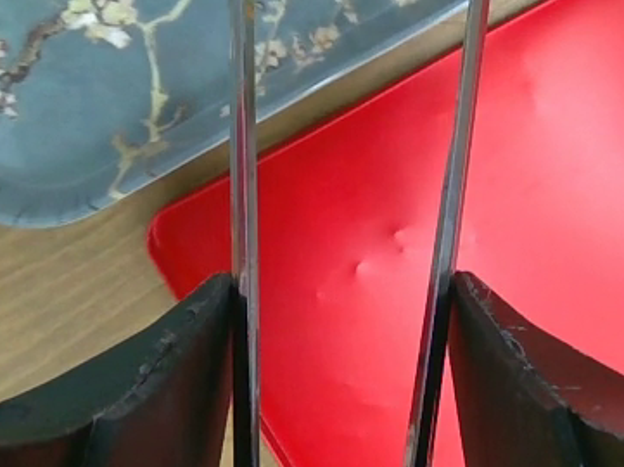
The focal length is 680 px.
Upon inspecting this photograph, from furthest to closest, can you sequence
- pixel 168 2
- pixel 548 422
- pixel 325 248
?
pixel 325 248, pixel 168 2, pixel 548 422

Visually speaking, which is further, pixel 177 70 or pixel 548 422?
pixel 177 70

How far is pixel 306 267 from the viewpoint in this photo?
25.5 centimetres

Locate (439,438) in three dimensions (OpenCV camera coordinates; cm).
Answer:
(5.2, 8.3, 27.3)

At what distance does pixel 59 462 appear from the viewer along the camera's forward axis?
0.062m

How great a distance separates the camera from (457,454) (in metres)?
0.274

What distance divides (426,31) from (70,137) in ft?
0.429

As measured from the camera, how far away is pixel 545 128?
0.790 ft

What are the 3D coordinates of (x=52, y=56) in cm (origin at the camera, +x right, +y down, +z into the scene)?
(-8.9, -6.1, 23.5)

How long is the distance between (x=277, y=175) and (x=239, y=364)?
0.372ft

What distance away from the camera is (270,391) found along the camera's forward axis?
0.268 metres

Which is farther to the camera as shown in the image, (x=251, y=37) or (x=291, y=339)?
(x=291, y=339)

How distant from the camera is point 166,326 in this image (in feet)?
0.372

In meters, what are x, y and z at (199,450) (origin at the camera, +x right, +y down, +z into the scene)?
(-0.019, 0.036, 0.115)

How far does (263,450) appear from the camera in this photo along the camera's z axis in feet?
0.897

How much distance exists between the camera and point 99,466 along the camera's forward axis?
0.071 meters

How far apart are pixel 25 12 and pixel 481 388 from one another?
0.661ft

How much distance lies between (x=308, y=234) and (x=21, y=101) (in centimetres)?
11.1

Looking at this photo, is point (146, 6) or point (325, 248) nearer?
point (146, 6)

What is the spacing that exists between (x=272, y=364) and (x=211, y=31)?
126 mm

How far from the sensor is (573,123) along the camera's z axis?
0.240m

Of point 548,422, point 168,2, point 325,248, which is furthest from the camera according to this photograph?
point 325,248

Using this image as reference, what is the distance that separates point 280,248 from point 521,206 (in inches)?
3.58
